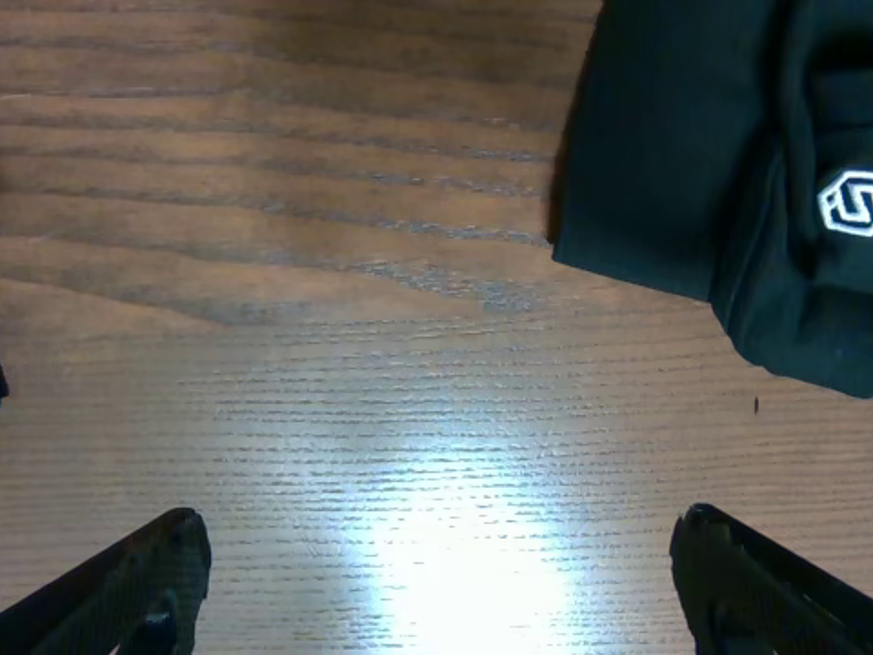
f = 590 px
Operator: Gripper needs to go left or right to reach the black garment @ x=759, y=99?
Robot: It's right for the black garment @ x=759, y=99.
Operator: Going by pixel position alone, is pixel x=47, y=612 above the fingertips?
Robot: No.
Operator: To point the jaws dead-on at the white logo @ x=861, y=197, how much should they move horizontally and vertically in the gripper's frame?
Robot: Move 11.0 centimetres to the right and 3.6 centimetres up.
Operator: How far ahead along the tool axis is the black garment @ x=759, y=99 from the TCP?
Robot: 11.9 centimetres.
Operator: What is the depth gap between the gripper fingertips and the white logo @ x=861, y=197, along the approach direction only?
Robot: Approx. 8.2 centimetres.
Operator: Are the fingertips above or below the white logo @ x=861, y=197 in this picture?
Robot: In the picture, the fingertips are below the white logo @ x=861, y=197.
